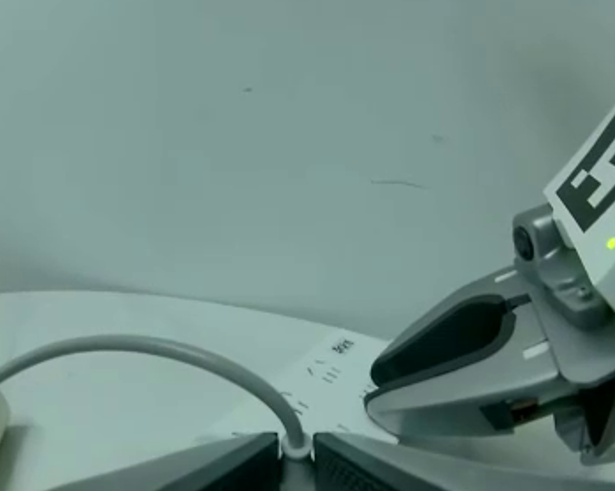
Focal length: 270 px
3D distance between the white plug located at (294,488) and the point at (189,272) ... 11.5 inches
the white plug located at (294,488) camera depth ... 3.1 inches
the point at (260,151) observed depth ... 11.1 inches
